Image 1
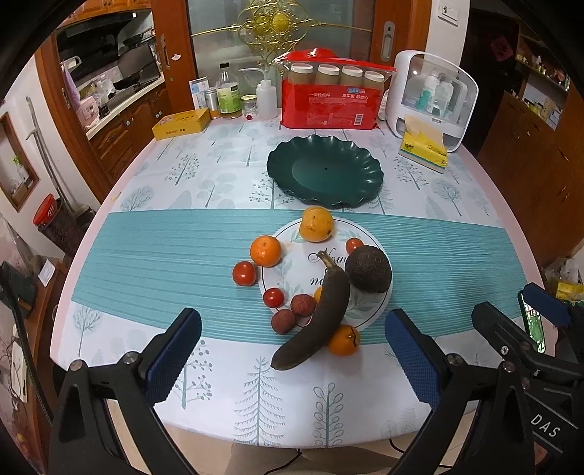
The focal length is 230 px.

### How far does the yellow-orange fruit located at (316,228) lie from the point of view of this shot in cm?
32.4

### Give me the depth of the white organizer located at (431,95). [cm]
47.5

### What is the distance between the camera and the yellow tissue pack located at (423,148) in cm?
46.4

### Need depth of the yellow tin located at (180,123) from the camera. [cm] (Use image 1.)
56.3

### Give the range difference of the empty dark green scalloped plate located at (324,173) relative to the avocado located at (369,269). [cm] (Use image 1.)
17.2

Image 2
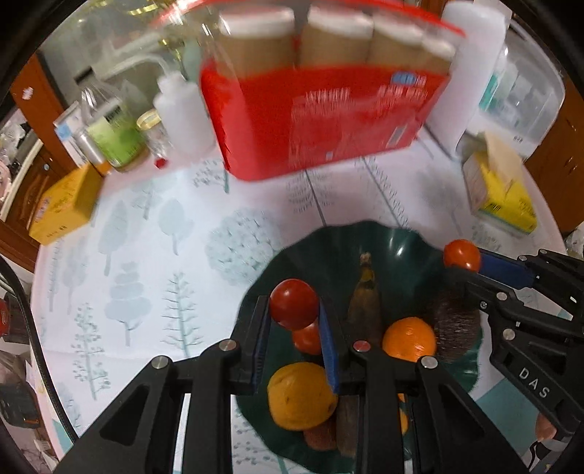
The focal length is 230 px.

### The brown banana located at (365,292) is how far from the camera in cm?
15.5

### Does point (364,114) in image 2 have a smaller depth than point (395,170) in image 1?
Yep

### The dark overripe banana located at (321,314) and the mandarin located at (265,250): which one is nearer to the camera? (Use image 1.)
dark overripe banana

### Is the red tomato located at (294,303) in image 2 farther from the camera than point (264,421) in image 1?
Nope

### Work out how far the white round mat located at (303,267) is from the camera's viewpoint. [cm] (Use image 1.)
33.3

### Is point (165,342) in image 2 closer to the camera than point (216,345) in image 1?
Yep

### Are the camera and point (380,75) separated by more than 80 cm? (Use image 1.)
Nope

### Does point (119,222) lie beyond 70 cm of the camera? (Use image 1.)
Nope

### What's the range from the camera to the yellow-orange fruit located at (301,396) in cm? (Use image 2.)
12.6

